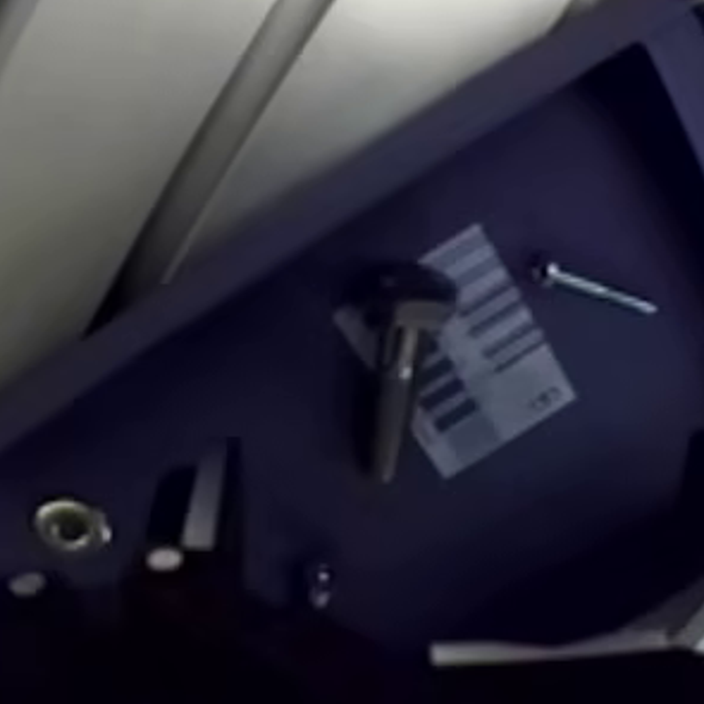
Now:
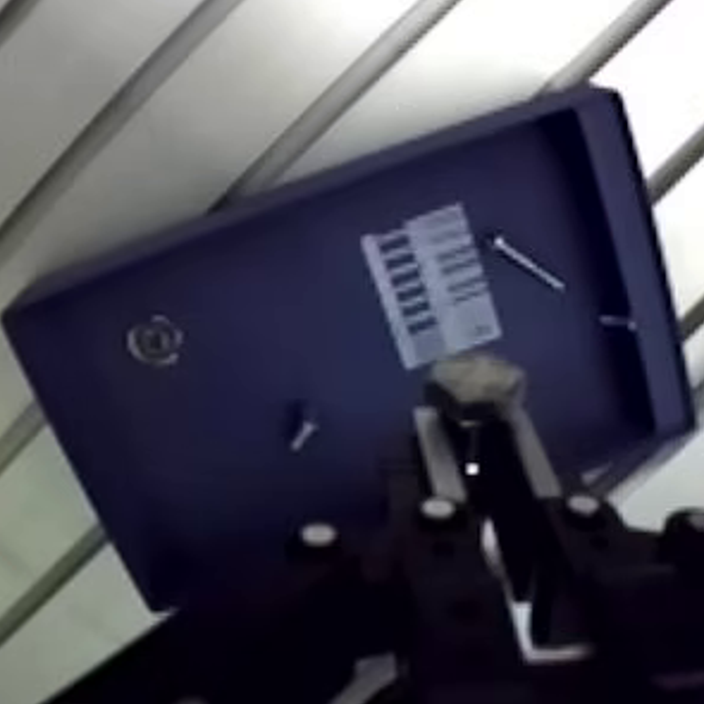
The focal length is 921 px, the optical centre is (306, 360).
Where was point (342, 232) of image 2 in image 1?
[306, 310]
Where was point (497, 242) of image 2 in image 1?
[549, 271]
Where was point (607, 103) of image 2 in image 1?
[691, 22]
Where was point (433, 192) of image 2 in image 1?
[435, 222]
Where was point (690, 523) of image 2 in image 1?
on the gripper
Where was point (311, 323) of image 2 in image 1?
[291, 452]
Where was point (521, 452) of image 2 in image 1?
on the gripper
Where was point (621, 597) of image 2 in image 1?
on the gripper
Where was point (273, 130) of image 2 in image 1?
[151, 180]
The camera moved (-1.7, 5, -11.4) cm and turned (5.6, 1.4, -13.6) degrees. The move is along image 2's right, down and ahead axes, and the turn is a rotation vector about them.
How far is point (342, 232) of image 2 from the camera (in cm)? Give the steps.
Match in image 1: (306, 310)
Lens distortion: small
With the camera's turn undone = (306, 310) rotated by (-5.6, -1.4, 13.6) degrees = (285, 398)
Parallax in y = 398 - 232 = 166 px
Pixels from centre = 398 - 360 = 38 px
Depth = (focal length × move down - pixels from centre × move ahead) / parallax = (921 × 5 - 38 × (-11.4)) / 166 = (4605 - (-433.2)) / 166 = 5038.2 / 166 = 30.4 cm
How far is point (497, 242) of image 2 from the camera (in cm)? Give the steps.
Match in image 1: (549, 271)
Lens distortion: small
With the camera's turn undone = (549, 271) rotated by (-5.6, -1.4, 13.6) degrees = (528, 417)
Parallax in y = 417 - 242 = 175 px
Pixels from centre = 417 - 360 = 57 px
Depth = (focal length × move down - pixels from centre × move ahead) / parallax = (921 × 5 - 57 × (-11.4)) / 175 = (4605 - (-649.8)) / 175 = 5254.8 / 175 = 30.0 cm
